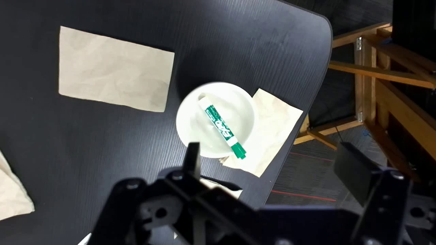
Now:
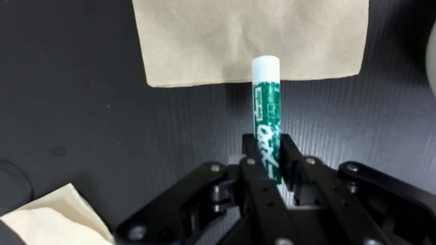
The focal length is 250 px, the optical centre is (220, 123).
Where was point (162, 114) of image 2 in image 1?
[64, 109]
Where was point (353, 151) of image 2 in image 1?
[161, 145]
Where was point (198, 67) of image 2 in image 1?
[89, 91]
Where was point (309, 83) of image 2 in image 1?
[142, 111]
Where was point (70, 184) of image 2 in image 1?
out of view
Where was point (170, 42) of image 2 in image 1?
[76, 77]
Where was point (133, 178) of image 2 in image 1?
[37, 140]
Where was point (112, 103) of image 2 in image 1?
[35, 97]
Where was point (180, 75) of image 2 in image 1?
[78, 93]
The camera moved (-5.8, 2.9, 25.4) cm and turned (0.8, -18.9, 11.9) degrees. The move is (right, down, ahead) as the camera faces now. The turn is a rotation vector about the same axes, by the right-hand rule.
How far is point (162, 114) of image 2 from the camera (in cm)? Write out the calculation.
Same point in image 1: (64, 109)
Lens distortion: small
With the camera's turn undone = (64, 109) rotated by (-0.8, 18.9, -11.9) degrees = (162, 134)
Shift in y = 134 - 114 = 20 px
Pixels from centre = 134 - 123 = 11 px
Depth = (focal length · move down - pixels from centre · move ahead) / shift = (250 · 2.9 - 11 · 25.4) / 20 = (725 - 279.4) / 20 = 445.6 / 20 = 22.3 cm
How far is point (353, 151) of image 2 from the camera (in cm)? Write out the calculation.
Same point in image 1: (161, 145)
Lens distortion: small
With the camera's turn undone = (161, 145) rotated by (-0.8, 18.9, -11.9) degrees = (250, 151)
Shift in x = 250 - 353 = -103 px
Pixels from centre = 250 - 220 = 30 px
Depth = (focal length · move right - pixels from centre · move ahead) / shift = (250 · (-5.8) - 30 · 25.4) / (-103) = (-1450 - 762) / (-103) = -2212 / (-103) = 21.5 cm
